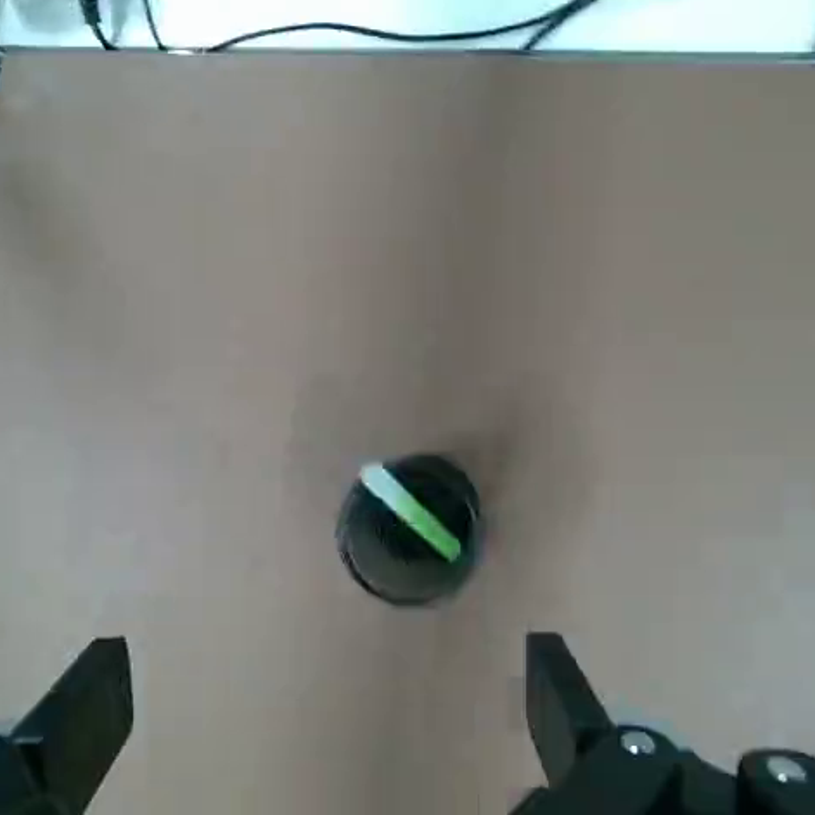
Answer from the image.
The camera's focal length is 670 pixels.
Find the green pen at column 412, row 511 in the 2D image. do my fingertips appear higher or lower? lower
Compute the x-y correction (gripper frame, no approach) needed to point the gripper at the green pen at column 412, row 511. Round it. 0.03 meters to the right, 0.05 meters down
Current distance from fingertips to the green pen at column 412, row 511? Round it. 0.27 meters
